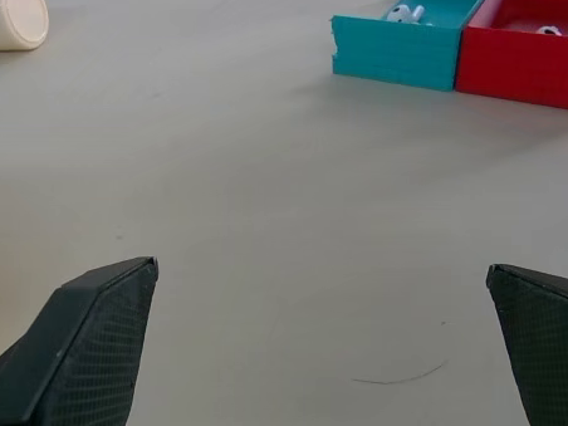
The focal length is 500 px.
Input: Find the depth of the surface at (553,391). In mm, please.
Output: Roughly 74 millimeters from the viewpoint.
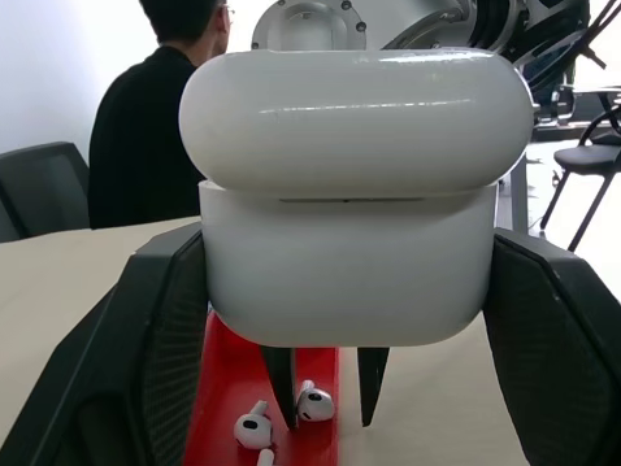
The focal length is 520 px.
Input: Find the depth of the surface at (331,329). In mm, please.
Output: Roughly 88 millimeters from the viewpoint.
